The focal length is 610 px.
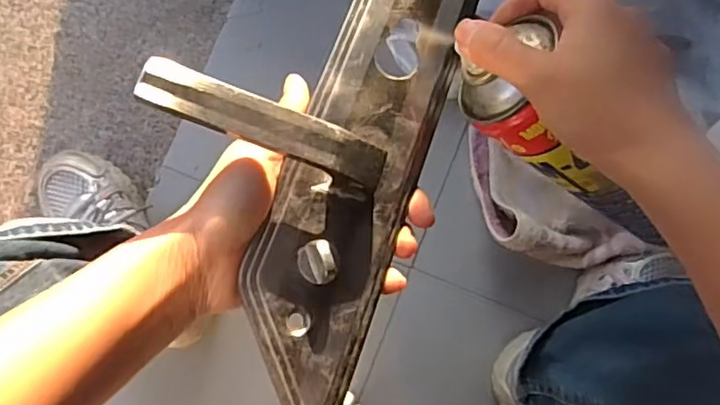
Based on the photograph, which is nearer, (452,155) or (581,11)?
(581,11)

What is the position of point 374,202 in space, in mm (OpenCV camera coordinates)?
(7, 0, 303)

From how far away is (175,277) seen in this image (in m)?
0.27

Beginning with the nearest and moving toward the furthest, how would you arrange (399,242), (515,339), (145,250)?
(145,250)
(399,242)
(515,339)

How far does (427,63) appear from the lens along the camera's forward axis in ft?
1.07

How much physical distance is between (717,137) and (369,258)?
301 mm

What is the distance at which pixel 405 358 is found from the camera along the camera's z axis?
2.241 ft

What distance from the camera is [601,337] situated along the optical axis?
0.53 m

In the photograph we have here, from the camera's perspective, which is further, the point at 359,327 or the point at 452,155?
the point at 452,155

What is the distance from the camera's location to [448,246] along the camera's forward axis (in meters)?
0.69

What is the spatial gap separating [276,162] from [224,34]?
17.25 inches

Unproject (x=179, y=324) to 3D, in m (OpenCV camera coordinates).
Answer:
(-0.083, 0.055, 0.282)

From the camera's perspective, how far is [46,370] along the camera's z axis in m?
0.24

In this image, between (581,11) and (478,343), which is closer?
(581,11)

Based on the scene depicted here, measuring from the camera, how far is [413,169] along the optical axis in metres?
0.31

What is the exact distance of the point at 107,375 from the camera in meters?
0.26

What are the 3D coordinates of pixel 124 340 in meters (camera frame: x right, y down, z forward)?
(-0.100, 0.058, 0.261)

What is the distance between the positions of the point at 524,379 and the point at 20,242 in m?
0.45

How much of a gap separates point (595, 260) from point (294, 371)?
0.48 m

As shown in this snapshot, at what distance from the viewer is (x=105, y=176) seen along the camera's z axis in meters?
0.64

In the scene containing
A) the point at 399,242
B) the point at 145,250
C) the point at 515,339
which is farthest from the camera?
the point at 515,339

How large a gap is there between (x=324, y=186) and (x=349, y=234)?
0.087ft

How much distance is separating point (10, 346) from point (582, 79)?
10.19 inches
